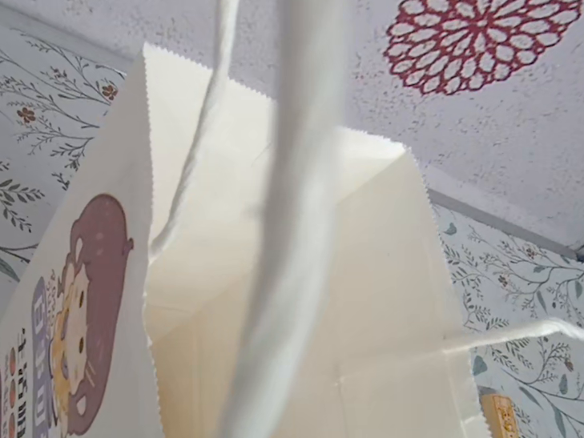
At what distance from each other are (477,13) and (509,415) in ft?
1.25

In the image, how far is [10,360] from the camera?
0.23 meters

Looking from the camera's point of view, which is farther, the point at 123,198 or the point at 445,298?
the point at 445,298

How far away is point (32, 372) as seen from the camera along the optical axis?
188mm

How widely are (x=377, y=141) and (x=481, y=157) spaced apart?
59.9 cm

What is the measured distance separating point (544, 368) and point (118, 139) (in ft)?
2.31

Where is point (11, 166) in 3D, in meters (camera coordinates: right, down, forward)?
(-0.228, -0.043, 0.412)

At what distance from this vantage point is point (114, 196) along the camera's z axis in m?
0.15

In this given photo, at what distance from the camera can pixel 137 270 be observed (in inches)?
5.00

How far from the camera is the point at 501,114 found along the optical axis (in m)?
0.73

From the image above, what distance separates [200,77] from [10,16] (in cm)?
41.2

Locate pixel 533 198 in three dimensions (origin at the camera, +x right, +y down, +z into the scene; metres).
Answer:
(0.313, -0.015, 0.865)

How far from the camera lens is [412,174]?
221mm

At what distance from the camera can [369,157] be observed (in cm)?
22.1

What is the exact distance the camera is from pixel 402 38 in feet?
2.06

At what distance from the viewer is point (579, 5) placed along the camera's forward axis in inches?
24.53

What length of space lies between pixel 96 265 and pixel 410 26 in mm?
525

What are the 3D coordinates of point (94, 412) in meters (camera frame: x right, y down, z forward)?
(-0.051, 0.047, 0.129)

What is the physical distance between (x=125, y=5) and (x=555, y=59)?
0.44m
